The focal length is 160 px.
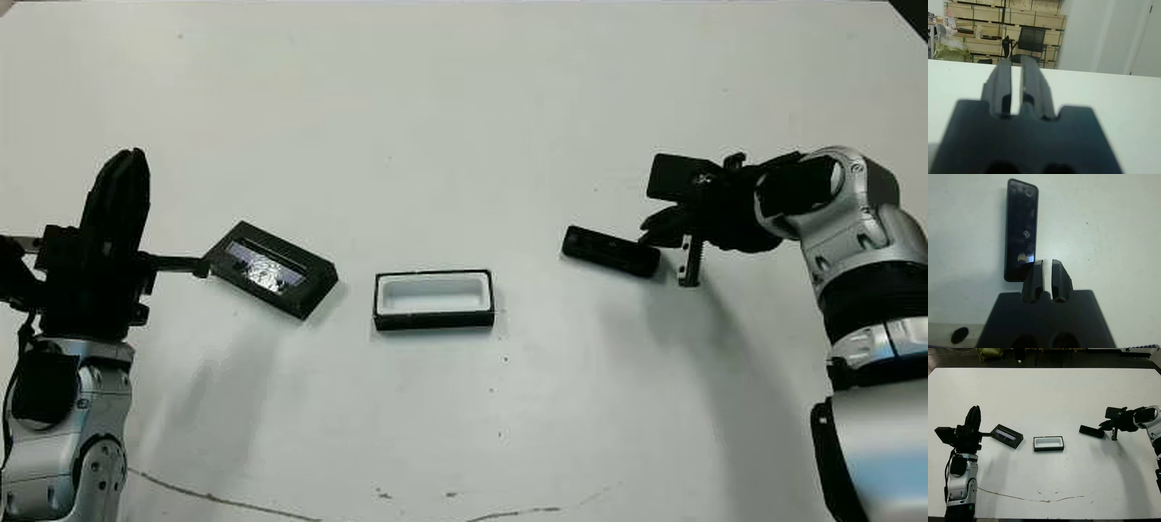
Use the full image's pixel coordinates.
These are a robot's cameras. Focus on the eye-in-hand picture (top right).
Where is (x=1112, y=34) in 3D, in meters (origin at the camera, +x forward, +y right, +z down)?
(2.701, 1.066, -0.847)

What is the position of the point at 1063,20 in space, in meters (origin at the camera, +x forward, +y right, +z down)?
(2.692, 0.325, -1.135)

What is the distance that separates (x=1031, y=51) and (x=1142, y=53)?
5.616ft

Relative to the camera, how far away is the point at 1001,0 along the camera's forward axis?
2.429 meters

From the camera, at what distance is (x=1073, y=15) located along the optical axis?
252.4cm

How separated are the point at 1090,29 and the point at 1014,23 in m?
1.238

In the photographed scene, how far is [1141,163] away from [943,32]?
2582 mm

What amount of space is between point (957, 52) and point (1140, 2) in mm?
2850

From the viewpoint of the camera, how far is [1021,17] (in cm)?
254.9

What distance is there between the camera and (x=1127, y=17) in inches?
104.10

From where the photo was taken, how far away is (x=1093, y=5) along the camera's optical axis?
8.245ft

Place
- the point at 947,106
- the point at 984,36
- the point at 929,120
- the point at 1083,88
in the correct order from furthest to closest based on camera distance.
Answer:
1. the point at 984,36
2. the point at 1083,88
3. the point at 947,106
4. the point at 929,120

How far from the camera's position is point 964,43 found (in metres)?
2.406

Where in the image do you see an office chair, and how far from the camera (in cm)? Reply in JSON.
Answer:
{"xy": [1030, 41], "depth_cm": 249.7}

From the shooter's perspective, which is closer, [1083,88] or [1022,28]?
[1083,88]

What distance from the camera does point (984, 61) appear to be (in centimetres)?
234.2

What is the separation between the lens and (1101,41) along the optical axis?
270.8 centimetres

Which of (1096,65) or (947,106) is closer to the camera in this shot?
(947,106)
